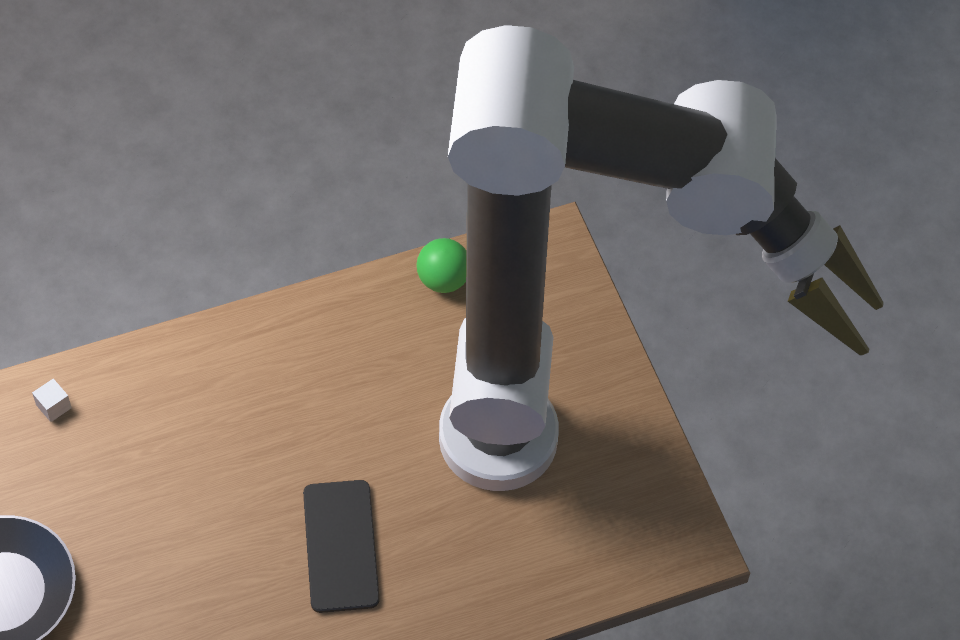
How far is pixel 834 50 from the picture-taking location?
383.7 cm

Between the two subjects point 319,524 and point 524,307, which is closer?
point 524,307

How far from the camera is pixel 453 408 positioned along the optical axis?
7.593 feet

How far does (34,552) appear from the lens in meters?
2.389

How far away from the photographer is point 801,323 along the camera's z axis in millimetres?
3530

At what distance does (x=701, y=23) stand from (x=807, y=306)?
5.906 feet

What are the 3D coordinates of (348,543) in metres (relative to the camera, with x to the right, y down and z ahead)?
(-0.150, 0.255, 2.403)

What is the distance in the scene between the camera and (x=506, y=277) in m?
2.111

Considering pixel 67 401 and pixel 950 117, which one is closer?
pixel 67 401

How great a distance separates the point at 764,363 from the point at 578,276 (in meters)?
0.954

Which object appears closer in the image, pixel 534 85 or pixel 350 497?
pixel 534 85

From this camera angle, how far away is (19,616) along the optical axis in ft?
7.718

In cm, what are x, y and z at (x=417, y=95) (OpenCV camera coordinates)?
(-11.2, -40.1, 376.4)

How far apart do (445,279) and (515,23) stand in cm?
140.4

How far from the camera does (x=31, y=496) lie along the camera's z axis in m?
2.435

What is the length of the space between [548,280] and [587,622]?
18.00 inches

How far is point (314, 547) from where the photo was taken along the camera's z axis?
2.399 meters
